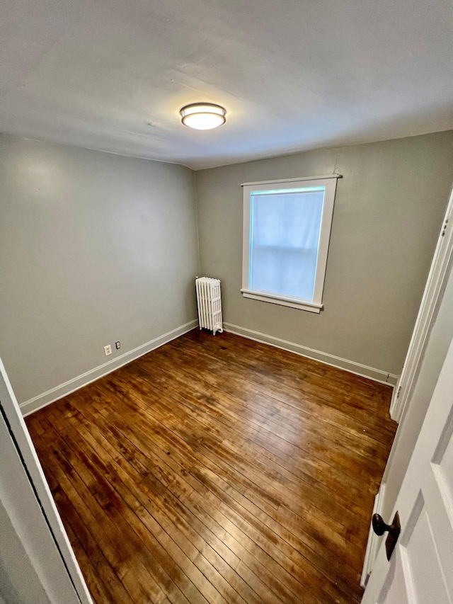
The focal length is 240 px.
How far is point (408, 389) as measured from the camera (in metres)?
1.65

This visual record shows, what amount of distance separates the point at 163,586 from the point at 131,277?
247 cm

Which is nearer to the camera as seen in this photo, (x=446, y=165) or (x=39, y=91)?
(x=39, y=91)

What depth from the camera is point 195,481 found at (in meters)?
1.63

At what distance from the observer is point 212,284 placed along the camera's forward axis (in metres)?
3.34

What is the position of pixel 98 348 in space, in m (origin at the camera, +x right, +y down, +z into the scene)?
(-1.40, 0.50, 2.64)

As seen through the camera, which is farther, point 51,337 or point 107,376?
point 107,376

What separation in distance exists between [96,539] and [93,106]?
2.42m

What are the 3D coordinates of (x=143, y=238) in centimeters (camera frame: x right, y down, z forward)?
(-97, -75, 282)

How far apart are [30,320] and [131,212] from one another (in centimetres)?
143

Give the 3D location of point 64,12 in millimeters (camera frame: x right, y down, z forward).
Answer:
(-487, -871, 724)

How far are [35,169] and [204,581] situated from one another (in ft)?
9.59

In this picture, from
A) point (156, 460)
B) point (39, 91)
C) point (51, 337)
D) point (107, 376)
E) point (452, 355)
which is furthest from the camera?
point (107, 376)

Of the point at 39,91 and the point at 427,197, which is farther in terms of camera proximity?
the point at 427,197

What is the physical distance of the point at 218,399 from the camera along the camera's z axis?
7.71ft

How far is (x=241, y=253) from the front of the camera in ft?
10.4

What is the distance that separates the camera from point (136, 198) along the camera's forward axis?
2.66m

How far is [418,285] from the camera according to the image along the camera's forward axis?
2119mm

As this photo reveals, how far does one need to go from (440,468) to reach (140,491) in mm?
1706

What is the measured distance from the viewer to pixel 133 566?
4.06 feet

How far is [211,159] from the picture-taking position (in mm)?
2717

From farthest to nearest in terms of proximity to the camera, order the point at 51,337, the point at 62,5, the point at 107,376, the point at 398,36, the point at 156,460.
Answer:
the point at 107,376, the point at 51,337, the point at 156,460, the point at 398,36, the point at 62,5

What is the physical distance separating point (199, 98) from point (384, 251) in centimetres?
195
